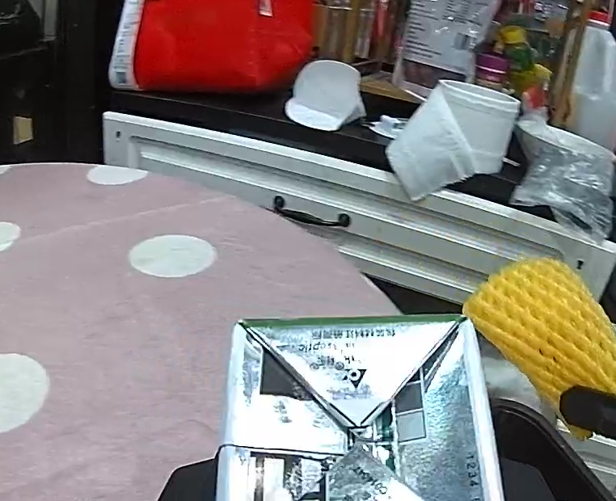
1. Find the real distance, not the image one, between the point at (228, 483) and the point at (352, 198). Roughly is fine. Answer in a sentence.
That's roughly 58 cm.
2. Camera-to-point at (352, 198) range? Roughly is fine. Tell me briefly.
64 cm or so.
3. Depth ordering question: the point at (357, 429) in front of the point at (125, 351) relative to the camera?
yes
4. What depth would a depth sensor at the camera report for the point at (228, 483)? Roughly is fine. Tell me briefly.
About 8 cm.
